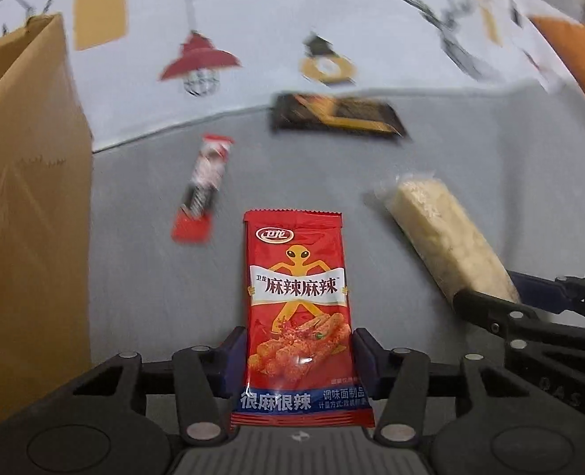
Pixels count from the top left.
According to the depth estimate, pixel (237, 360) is 11.7 cm from the camera.
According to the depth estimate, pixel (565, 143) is 33.9 cm from the camera.
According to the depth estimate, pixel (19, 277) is 10.2 cm from the camera.
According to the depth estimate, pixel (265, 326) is 15.4 cm from the camera.
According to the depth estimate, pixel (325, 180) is 24.3 cm from the camera.
